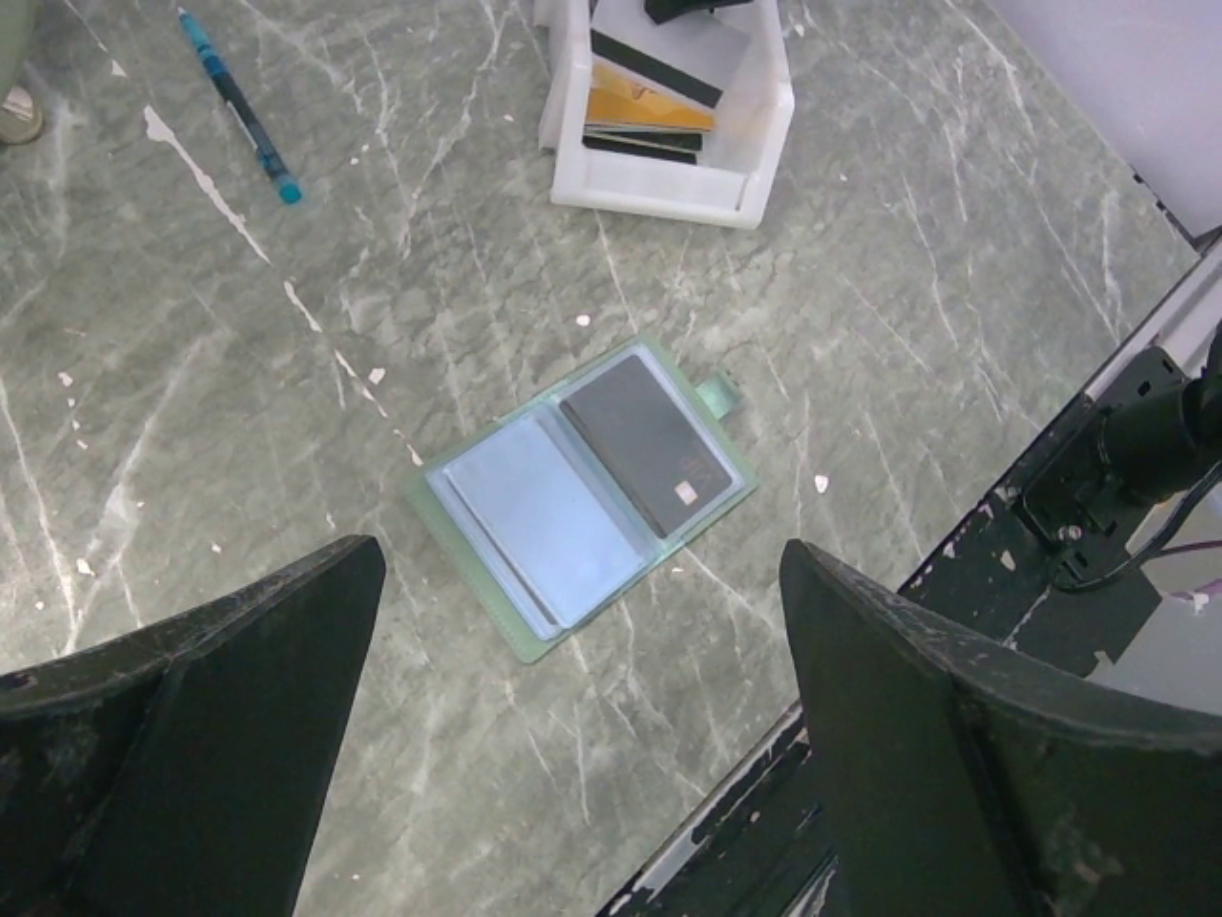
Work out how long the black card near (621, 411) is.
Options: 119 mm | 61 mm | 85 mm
85 mm
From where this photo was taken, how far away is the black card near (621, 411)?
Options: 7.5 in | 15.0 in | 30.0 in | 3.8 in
15.0 in
